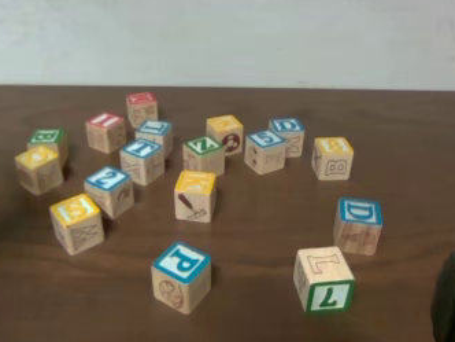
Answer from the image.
Find the depth of the blue-faced cube at [181, 267]. I need it in centimeters. 28.8 centimeters
Check whether the width of the blue-faced cube at [181, 267] is under 6.8 centimeters. True or false? true
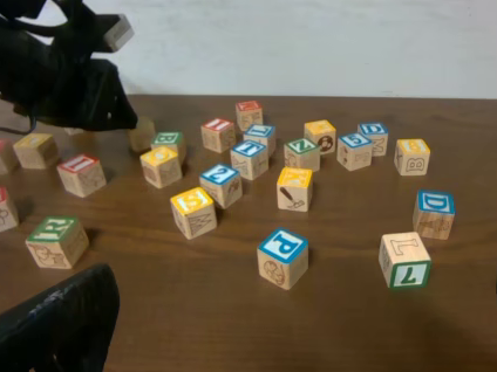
Find the depth of the blue-faced cube at [283, 249]. I need it in centimeters. 28.8 centimeters
